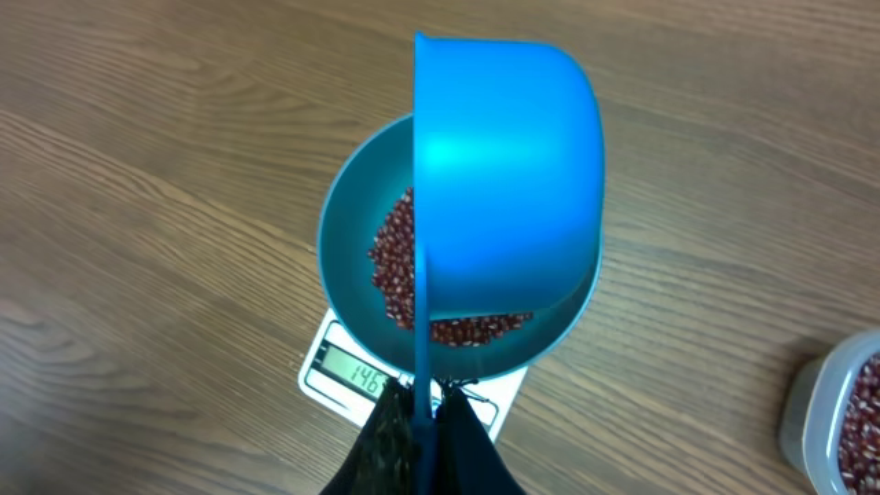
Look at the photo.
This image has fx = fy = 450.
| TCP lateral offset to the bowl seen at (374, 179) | 1.7 inches left. |
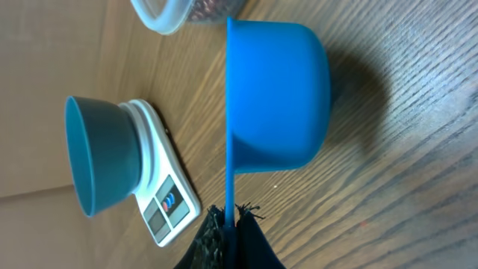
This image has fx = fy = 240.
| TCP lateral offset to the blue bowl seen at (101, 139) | 6.2 inches left. |
